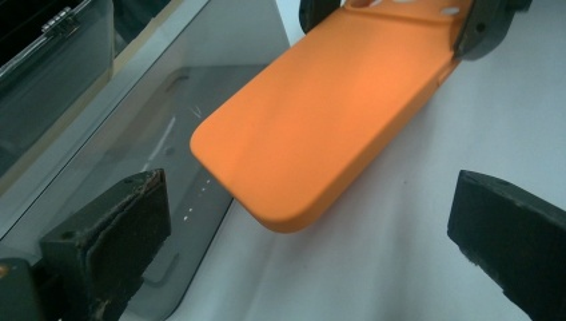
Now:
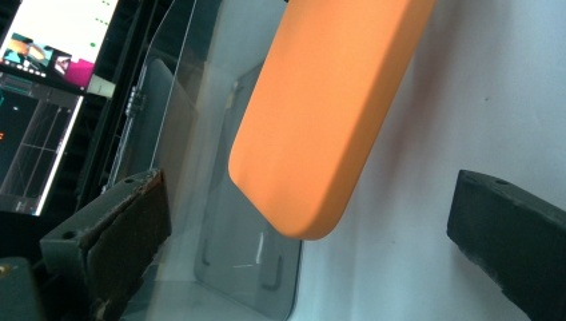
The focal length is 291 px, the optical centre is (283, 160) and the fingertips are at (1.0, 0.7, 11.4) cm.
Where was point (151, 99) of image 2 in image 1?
[81, 32]
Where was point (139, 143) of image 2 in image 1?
[38, 67]
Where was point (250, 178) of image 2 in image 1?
[224, 160]
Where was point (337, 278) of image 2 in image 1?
[240, 286]
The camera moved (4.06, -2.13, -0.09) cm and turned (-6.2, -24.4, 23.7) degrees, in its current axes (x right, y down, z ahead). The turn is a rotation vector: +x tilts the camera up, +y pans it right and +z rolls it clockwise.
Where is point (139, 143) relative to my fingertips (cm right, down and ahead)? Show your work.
Match in image 1: (38, 67)
Lens distortion: small
Corrected for the turn = (38, 67) rotated by (6.2, 24.4, -23.7) degrees = (179, 121)
Parallax in x = 179 - 139 = 40 px
Pixels from centre = 179 - 283 = -104 px
Depth = (focal length × move right - pixels from centre × move ahead) / parallax = (291 × 4.06 - (-104) × (-0.09)) / 40 = (1181.46 - 9.36) / 40 = 1172.1 / 40 = 29.3 cm
Right of the camera = (x - centre x) × depth / focal length = (139 - 283) × 29.3 / 291 = -14.5 cm
Down from the camera = (y - centre y) × depth / focal length = (143 - 160) × 29.3 / 291 = -1.7 cm
Offset = (right, down, depth) - fingertips = (-14.5, -1.7, 29.3) - (1.0, 0.7, 11.4) = (-15.5, -2.4, 17.9) cm
Between the fingers? no
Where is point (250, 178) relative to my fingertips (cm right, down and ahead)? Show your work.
Match in image 1: (224, 160)
Lens distortion: small
Corrected for the turn = (224, 160) rotated by (6.2, 24.4, -23.7) degrees = (345, 127)
Parallax in x = 345 - 250 = 95 px
Pixels from centre = 345 - 283 = 62 px
Depth = (focal length × move right - pixels from centre × move ahead) / parallax = (291 × 4.06 - 62 × (-0.09)) / 95 = (1181.46 - (-5.58)) / 95 = 1187.04 / 95 = 12.5 cm
Right of the camera = (x - centre x) × depth / focal length = (250 - 283) × 12.5 / 291 = -1.4 cm
Down from the camera = (y - centre y) × depth / focal length = (178 - 160) × 12.5 / 291 = 0.8 cm
Offset = (right, down, depth) - fingertips = (-1.4, 0.8, 12.5) - (1.0, 0.7, 11.4) = (-2.4, 0.1, 1.1) cm
Between the fingers? maybe
